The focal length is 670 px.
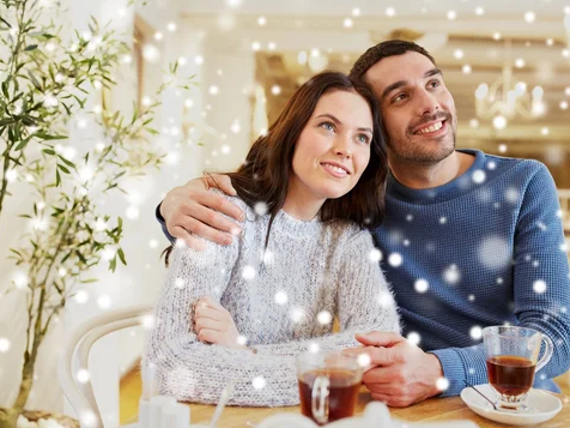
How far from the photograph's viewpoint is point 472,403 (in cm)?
96

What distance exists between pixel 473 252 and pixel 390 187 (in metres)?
0.26

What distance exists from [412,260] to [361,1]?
3247 mm

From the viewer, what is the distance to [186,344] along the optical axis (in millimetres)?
1070

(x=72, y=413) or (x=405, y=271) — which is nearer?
(x=405, y=271)

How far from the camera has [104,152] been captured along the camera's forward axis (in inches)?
81.6

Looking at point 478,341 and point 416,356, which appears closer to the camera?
point 416,356

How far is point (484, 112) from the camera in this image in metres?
5.11

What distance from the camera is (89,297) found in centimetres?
236

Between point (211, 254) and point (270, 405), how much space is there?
1.05 ft

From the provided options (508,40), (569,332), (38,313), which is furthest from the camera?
(508,40)

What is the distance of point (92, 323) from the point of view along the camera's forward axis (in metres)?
1.31

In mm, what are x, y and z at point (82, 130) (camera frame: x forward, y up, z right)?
(2199, 273, -660)

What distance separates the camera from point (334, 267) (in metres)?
1.32

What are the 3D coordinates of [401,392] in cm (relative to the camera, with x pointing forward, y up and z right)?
(99, -26, 17)

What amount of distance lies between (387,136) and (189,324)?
26.2 inches

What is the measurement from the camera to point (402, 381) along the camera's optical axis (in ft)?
3.23

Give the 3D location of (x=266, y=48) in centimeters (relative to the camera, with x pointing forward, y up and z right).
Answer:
(535, 132, -15)

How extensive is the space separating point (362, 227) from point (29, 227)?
123 cm

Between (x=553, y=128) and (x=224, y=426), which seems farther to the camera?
(x=553, y=128)

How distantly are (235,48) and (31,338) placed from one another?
12.1 ft

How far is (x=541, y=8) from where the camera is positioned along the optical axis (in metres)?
4.23

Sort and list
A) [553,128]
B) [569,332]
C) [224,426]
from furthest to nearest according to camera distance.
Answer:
[553,128] > [569,332] > [224,426]
